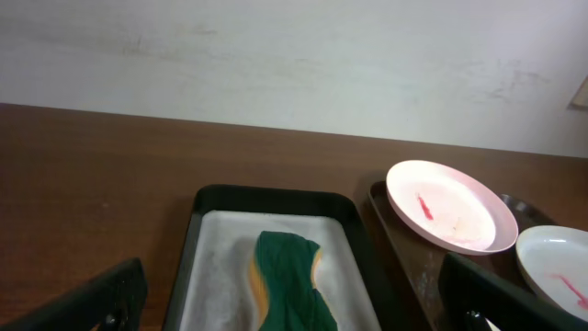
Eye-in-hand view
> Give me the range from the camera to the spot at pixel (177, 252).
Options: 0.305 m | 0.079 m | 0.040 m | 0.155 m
0.305 m
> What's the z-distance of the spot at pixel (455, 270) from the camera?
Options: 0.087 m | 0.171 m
0.087 m
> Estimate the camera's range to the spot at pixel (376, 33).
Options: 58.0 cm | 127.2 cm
58.0 cm
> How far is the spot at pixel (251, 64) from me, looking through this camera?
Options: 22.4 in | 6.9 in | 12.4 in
22.4 in
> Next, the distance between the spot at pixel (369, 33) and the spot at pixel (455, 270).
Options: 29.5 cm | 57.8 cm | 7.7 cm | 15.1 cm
57.8 cm
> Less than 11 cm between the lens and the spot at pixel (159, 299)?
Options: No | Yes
No
